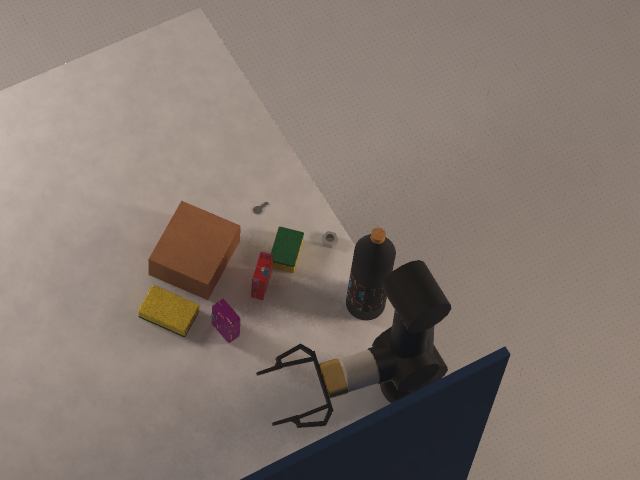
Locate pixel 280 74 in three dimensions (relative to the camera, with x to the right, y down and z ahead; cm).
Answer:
(-11.0, -46.1, 531.6)

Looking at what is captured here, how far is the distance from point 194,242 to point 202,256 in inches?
1.53

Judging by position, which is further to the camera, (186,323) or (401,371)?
(186,323)

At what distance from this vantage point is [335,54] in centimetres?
536.1

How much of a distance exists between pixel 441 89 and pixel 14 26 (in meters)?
1.205

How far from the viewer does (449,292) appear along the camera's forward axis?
501.7 cm

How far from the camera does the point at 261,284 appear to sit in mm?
4144

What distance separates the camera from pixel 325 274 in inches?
167.27

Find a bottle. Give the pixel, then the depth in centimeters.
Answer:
(370, 275), 401.8 centimeters

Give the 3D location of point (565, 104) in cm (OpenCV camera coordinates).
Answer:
(68.5, -37.8, 533.0)

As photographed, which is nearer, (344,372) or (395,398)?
(344,372)

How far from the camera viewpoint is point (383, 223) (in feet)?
16.750

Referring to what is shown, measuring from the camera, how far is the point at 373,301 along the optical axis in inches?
162.29

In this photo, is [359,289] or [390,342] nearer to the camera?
[390,342]

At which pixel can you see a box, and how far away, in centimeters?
(225,320), 408.0 centimeters

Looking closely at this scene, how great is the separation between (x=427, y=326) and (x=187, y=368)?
62.7cm

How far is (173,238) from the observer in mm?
4184

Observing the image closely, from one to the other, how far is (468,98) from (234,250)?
4.230 ft

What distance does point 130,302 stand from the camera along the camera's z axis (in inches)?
164.70
